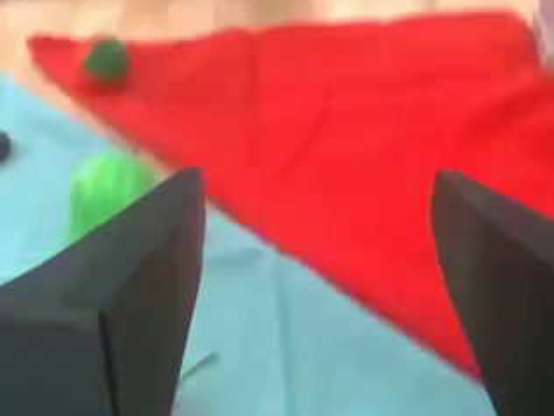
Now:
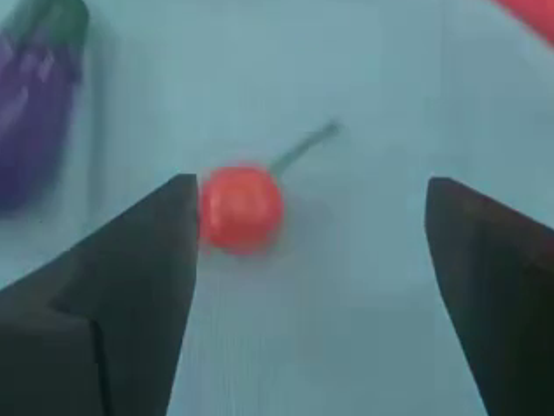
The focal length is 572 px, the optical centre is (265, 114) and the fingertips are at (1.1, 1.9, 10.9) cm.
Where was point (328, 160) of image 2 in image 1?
[211, 380]
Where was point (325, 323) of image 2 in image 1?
out of view
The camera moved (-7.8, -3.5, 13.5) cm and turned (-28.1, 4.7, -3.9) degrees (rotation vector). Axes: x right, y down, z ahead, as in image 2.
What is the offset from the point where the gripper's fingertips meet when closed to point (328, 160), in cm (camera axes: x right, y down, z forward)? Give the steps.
Same point in image 1: (211, 380)
Lens distortion: small
With the camera's turn undone = (211, 380) rotated by (28.1, -4.7, 3.9) degrees = (162, 78)
Disparity in x = 162 − 328 = -166 px
Pixels from centre = 162 − 265 = -103 px
Depth = (focal length × move right − pixels from centre × move ahead) / disparity = (572 × (-7.8) − (-103) × 13.5) / (-166) = (-4461.6 − (-1390.5)) / (-166) = -3071.1 / (-166) = 18.5 cm
Right of the camera = (x − centre x) × depth / focal length = (328 − 265) × 18.5 / 572 = 2.0 cm
Down from the camera = (y − centre y) × depth / focal length = (160 − 114) × 18.5 / 572 = 1.5 cm
From the fingertips = (right, down, depth) − fingertips = (2.0, 1.5, 18.5) − (1.1, 1.9, 10.9) = (0.9, -0.4, 7.6) cm
Between the fingers? no
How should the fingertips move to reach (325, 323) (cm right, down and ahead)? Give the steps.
Same point in image 1: out of view, so can't triangulate
Depth ≈ 15.7 cm
Right of the camera = (x − centre x) × depth / focal length = (325 − 265) × 15.7 / 572 = 1.6 cm
Down from the camera = (y − centre y) × depth / focal length = (323 − 114) × 15.7 / 572 = 5.7 cm
From the fingertips = (right, down, depth) − fingertips = (1.6, 5.7, 15.7) − (1.1, 1.9, 10.9) = (0.5, 3.8, 4.8) cm
Between the fingers? no
